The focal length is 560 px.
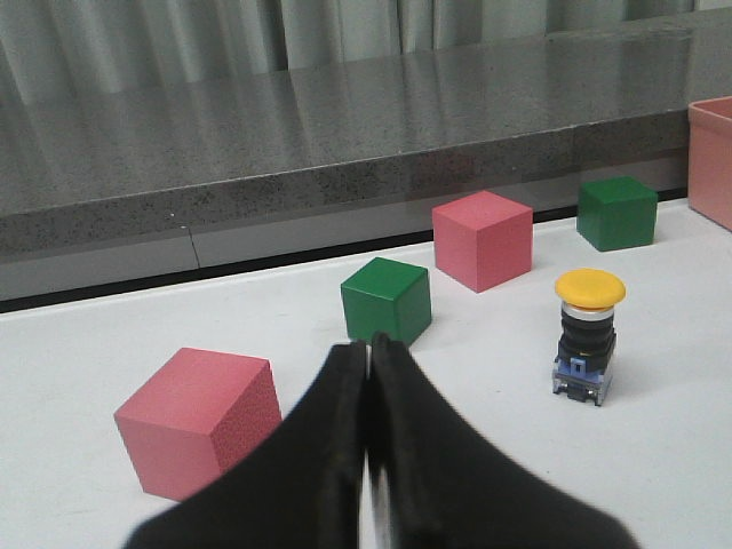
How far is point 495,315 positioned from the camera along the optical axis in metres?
0.43

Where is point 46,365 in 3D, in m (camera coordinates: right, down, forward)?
(-0.250, 0.089, 0.444)

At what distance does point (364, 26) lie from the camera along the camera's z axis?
1.03 meters

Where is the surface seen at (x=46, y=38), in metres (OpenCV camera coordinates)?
(-0.557, -0.371, 0.990)

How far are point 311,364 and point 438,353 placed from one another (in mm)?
91

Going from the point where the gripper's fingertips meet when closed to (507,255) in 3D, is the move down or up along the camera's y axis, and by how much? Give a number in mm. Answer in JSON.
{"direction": "up", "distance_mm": 30}

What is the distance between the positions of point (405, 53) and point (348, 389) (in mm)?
1048

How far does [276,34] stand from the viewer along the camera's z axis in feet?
3.40

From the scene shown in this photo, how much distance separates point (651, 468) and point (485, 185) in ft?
0.97

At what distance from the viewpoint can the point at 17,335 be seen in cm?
48.8

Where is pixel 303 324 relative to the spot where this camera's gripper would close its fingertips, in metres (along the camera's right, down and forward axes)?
(-0.050, 0.025, 0.337)

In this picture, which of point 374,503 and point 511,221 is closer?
point 374,503

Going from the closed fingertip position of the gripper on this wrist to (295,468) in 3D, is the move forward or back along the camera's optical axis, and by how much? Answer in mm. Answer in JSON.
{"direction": "back", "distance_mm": 48}

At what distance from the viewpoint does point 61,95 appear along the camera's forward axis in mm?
1028

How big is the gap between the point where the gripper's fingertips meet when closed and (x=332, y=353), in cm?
1.8

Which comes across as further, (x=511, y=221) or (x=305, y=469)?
(x=511, y=221)

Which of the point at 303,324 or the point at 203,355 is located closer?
the point at 203,355

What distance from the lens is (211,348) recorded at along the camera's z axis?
440mm

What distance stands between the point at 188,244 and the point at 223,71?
2.073 feet

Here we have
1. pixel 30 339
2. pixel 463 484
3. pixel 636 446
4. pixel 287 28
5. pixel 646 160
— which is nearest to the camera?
pixel 463 484

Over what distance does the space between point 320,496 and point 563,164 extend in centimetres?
52.0

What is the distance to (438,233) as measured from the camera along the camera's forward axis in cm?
48.4

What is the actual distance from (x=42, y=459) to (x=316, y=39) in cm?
87.0

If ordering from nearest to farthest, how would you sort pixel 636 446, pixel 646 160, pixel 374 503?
pixel 374 503
pixel 636 446
pixel 646 160

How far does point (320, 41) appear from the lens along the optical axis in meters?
1.05

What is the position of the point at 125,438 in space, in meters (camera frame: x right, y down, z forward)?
(-0.128, 0.099, 0.301)

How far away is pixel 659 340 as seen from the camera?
0.39 meters
